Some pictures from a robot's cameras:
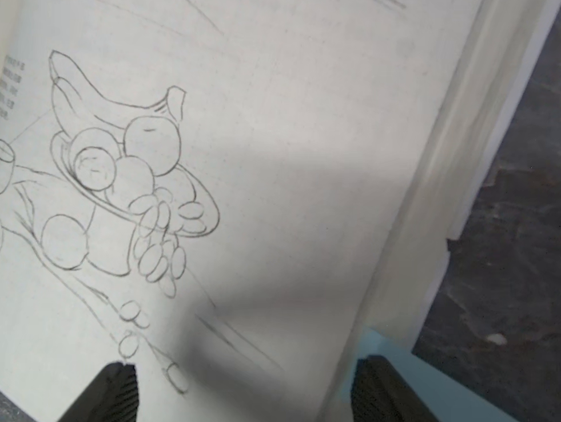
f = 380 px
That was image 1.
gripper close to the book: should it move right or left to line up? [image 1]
left
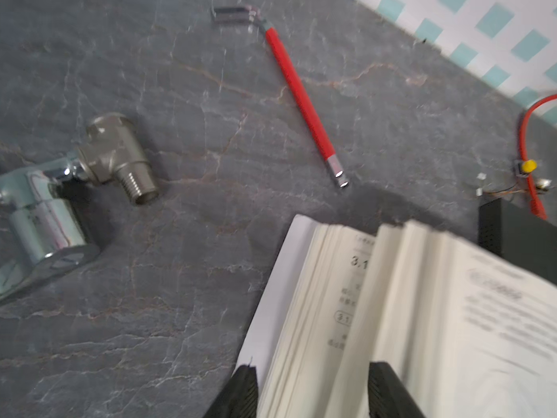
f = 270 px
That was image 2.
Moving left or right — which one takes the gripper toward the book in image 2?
right
